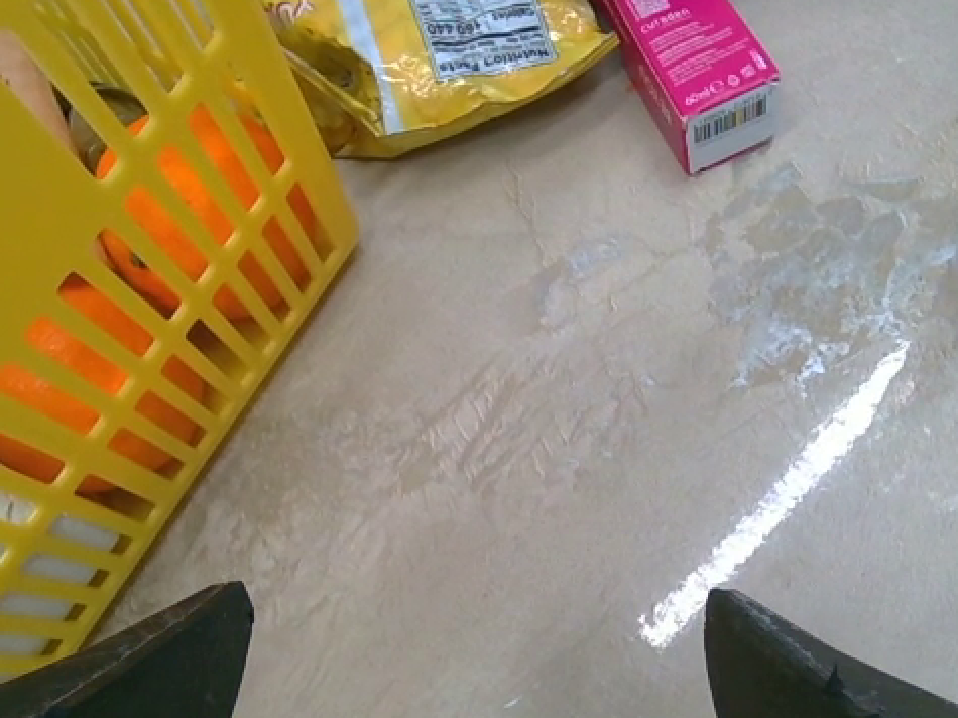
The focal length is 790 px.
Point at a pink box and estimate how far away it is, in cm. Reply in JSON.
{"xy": [702, 75], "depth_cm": 27.5}
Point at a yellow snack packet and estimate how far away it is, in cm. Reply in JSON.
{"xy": [404, 67], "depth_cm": 30.0}
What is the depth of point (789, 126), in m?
0.299
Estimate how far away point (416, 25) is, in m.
0.305
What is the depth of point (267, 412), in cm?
31.3
